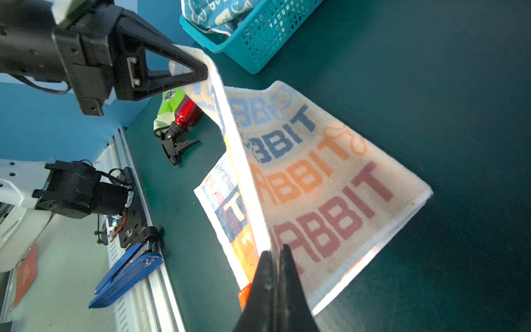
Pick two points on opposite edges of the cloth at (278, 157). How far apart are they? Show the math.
Physical size ≈ 25.0 cm
Edge pixels: (219, 241), (317, 105)
Size in pixels = √((317 - 219)² + (241 - 105)²) = 168 px
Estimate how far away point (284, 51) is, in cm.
38.7
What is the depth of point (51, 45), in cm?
14.1
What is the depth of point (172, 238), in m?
0.344
